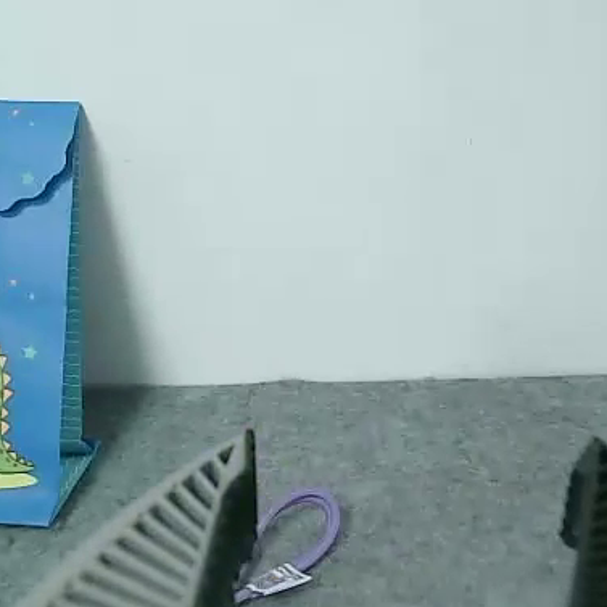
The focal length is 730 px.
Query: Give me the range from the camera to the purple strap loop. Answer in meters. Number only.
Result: 0.451
